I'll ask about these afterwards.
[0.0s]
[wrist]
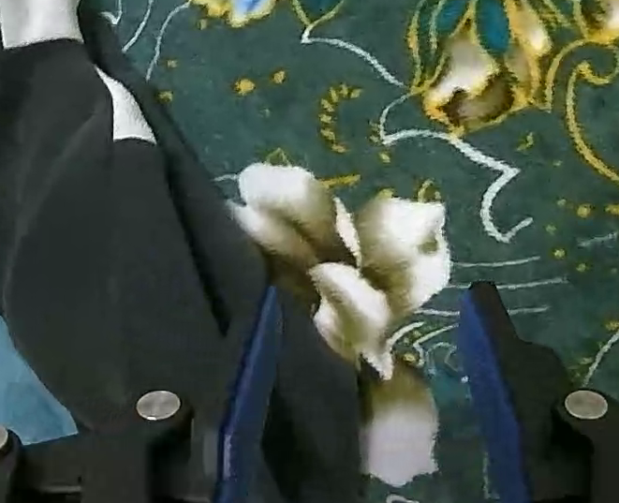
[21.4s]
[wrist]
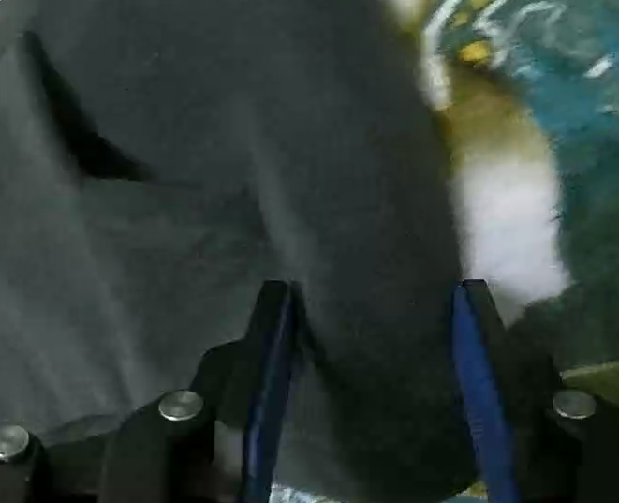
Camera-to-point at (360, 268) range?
Roughly 12 cm from the viewpoint.

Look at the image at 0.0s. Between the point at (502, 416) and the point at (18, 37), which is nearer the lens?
the point at (502, 416)

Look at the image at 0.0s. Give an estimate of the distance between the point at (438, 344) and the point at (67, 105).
Looks like 22 cm.

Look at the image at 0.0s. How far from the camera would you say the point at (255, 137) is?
27 cm from the camera.

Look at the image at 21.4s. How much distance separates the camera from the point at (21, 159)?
18 cm.

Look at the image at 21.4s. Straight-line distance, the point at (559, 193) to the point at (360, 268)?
My estimate is 5 cm.

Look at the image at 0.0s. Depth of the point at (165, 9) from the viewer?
Depth: 29 cm.

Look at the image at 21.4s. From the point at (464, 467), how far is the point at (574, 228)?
Somewhere around 7 cm.

